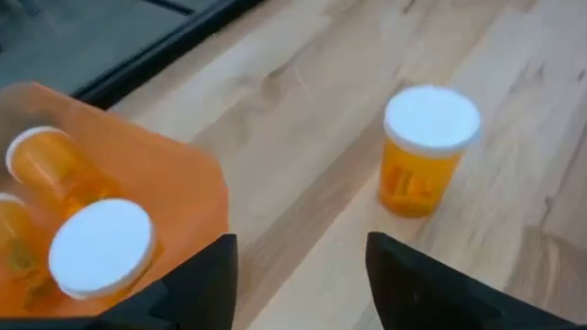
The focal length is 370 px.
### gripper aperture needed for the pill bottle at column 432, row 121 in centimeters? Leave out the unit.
4.1

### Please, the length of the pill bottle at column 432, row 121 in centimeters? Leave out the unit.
7.6

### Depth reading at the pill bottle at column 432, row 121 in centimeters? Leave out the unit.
18.1

